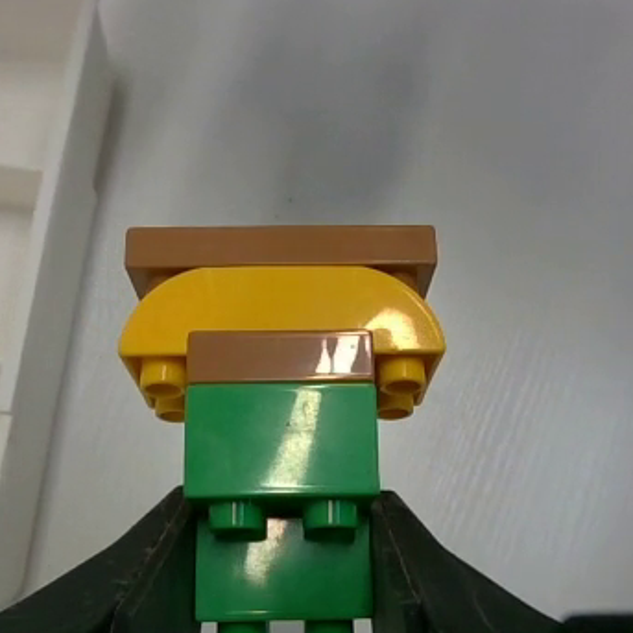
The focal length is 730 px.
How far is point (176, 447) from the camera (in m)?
0.318
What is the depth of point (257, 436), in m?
0.125
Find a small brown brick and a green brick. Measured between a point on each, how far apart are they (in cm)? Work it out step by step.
Small brown brick: pixel (222, 357), depth ~ 13.0 cm
Green brick: pixel (274, 443), depth ~ 12.4 cm
Gap in the image plane ~ 1.8 cm
Depth gap = 13.0 - 12.4 = 0.6 cm
Straight-line distance = sqrt(gap in the image plane**2 + depth gap**2) = sqrt(1.8**2 + 0.6**2) = 1.9 cm
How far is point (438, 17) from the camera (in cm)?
36.9
